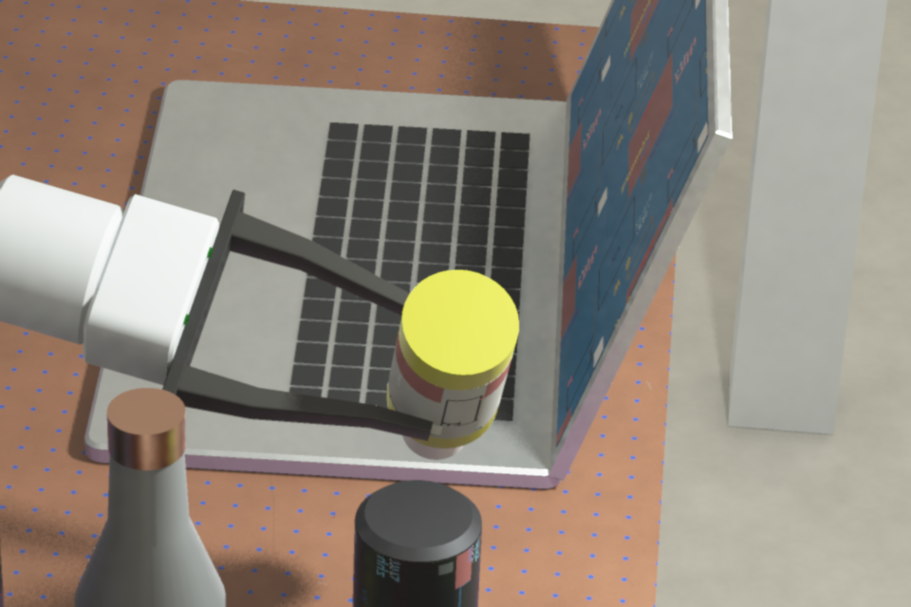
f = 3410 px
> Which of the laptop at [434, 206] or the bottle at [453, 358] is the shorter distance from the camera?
bottle
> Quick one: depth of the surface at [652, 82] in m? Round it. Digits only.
1.7
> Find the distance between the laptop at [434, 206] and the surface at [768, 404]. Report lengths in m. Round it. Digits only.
1.2
